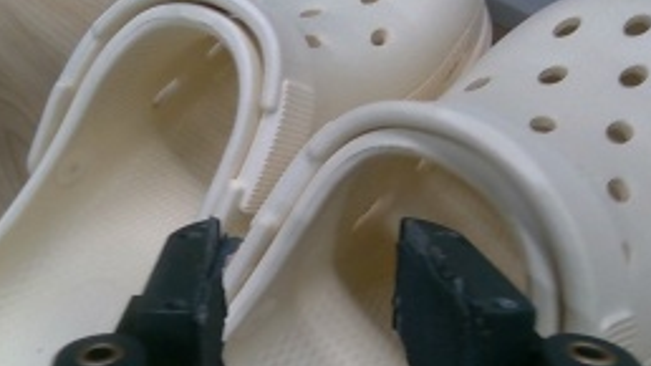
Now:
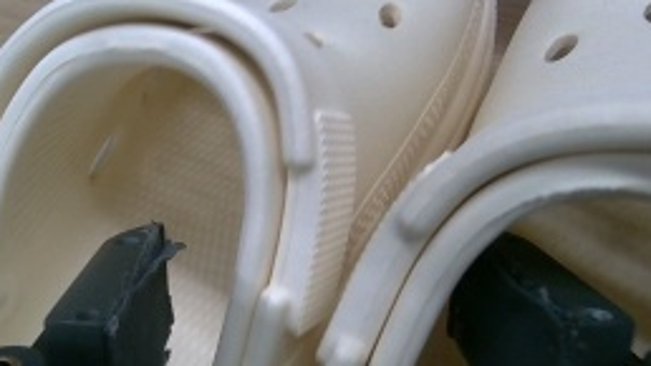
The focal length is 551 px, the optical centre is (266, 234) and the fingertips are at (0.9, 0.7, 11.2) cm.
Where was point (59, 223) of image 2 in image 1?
[125, 129]
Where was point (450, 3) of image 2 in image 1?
[430, 38]
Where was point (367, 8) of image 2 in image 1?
[364, 29]
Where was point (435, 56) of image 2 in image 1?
[403, 70]
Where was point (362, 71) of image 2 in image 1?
[342, 68]
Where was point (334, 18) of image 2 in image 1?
[338, 30]
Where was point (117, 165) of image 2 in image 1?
[174, 102]
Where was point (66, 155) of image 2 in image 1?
[141, 82]
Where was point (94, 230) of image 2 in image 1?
[147, 143]
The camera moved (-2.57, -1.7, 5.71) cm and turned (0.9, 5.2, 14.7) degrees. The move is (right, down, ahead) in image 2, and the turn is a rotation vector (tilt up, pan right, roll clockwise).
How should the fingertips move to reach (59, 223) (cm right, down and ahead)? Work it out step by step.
In image 1: (125, 129)
Lens distortion: small
Without the rotation = (125, 129) rotated by (-0.9, -5.2, -14.7) degrees = (49, 182)
Parallax in y = 182 - 223 = -41 px
Pixels from centre = 182 - 234 = -52 px
Depth = (focal length * move down - pixels from centre * move ahead) / parallax = (551 * (-1.7) - (-52) * 5.71) / (-41) = (-936.7 - (-296.92)) / (-41) = -639.78 / (-41) = 15.6 cm
Right of the camera = (x - centre x) * depth / focal length = (59 - 266) * 15.6 / 551 = -5.9 cm
Down from the camera = (y - centre y) * depth / focal length = (223 - 234) * 15.6 / 551 = -0.3 cm
From the fingertips = (right, down, depth) - fingertips = (-5.9, -0.3, 15.6) - (0.9, 0.7, 11.2) = (-6.8, -1.0, 4.4) cm
Between the fingers? no
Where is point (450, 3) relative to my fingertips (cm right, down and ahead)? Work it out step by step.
In image 1: (430, 38)
Lens distortion: small
Without the rotation = (430, 38) rotated by (-0.9, -5.2, -14.7) degrees = (324, 23)
Parallax in x = 324 - 450 = -126 px
Pixels from centre = 324 - 266 = 58 px
Depth = (focal length * move right - pixels from centre * move ahead) / parallax = (551 * (-2.57) - 58 * 5.71) / (-126) = (-1416.07 - 331.18) / (-126) = -1747.25 / (-126) = 13.9 cm
Right of the camera = (x - centre x) * depth / focal length = (450 - 266) * 13.9 / 551 = 4.6 cm
Down from the camera = (y - centre y) * depth / focal length = (3 - 234) * 13.9 / 551 = -5.8 cm
From the fingertips = (right, down, depth) - fingertips = (4.6, -5.8, 13.9) - (0.9, 0.7, 11.2) = (3.7, -6.5, 2.7) cm
Between the fingers? no
